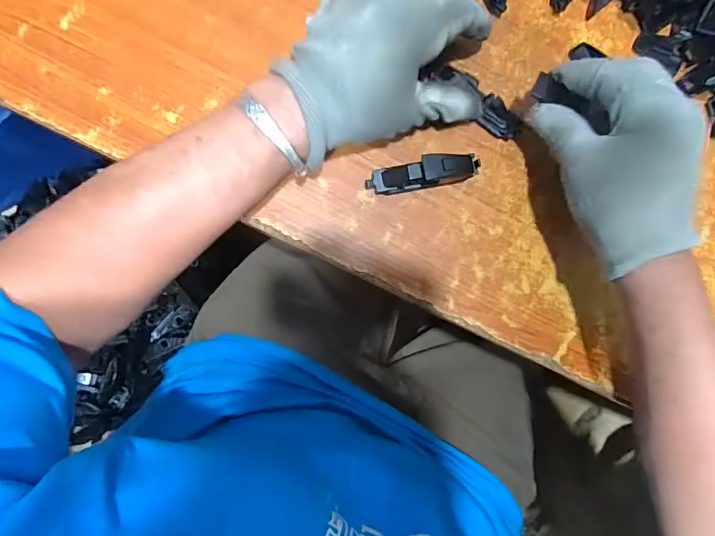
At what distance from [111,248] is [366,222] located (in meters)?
0.16

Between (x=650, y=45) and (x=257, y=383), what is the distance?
425 mm

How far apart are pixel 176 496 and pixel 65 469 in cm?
5.4

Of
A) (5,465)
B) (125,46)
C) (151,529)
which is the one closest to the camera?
(5,465)

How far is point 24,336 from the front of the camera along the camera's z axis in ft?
0.73

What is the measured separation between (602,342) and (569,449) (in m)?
0.26

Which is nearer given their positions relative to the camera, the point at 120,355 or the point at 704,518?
the point at 704,518

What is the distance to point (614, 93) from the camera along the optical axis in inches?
9.97

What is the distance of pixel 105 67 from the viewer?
0.30 meters

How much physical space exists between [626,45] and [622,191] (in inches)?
6.74

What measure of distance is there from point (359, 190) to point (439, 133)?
0.243 feet

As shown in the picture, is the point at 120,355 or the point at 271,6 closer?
the point at 271,6

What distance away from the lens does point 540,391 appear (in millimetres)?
610

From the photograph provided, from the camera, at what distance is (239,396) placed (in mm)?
372

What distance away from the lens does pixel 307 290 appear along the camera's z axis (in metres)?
0.40

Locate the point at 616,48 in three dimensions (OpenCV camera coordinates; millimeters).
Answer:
(203, -172, 341)

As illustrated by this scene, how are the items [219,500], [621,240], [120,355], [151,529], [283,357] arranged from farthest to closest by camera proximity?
[120,355], [283,357], [621,240], [219,500], [151,529]

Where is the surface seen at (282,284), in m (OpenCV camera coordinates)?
(-0.068, 0.015, 0.406)

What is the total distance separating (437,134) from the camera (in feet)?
1.07

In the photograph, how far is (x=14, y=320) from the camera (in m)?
0.23

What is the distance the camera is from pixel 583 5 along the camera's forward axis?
0.34 meters

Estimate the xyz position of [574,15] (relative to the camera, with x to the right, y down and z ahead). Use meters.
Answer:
(0.169, -0.197, 0.339)

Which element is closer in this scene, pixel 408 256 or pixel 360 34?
pixel 360 34
